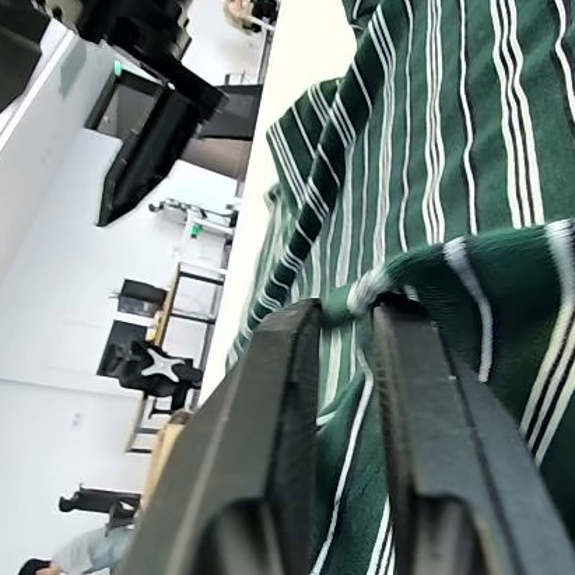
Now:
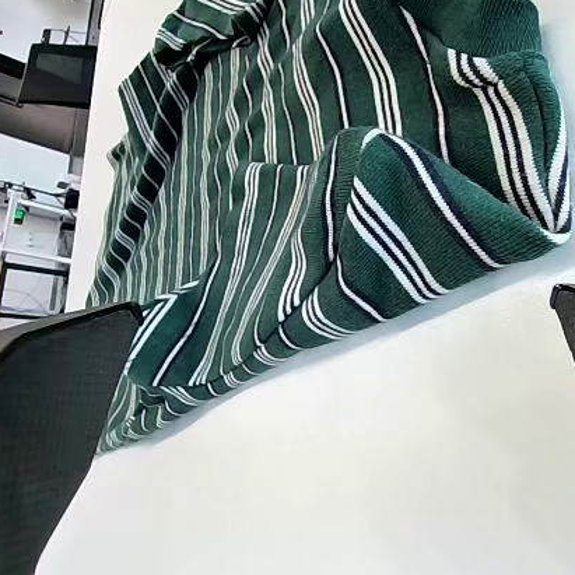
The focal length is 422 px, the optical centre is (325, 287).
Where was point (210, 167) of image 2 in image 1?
[391, 220]
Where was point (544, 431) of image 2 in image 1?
out of view
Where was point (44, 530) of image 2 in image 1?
on the gripper
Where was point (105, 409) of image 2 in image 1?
on the gripper
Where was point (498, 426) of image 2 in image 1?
out of view
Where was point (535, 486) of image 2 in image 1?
out of view
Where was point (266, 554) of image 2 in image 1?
out of view
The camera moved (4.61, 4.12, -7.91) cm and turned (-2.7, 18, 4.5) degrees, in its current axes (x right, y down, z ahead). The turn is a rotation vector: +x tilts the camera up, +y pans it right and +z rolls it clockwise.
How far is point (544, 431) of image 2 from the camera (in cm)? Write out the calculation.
In image 1: out of view, so can't triangulate
Estimated depth ≈ 11.4 cm
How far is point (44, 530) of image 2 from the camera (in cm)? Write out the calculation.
In image 1: it moves with the camera, so can't triangulate
Estimated depth ≈ 6.3 cm
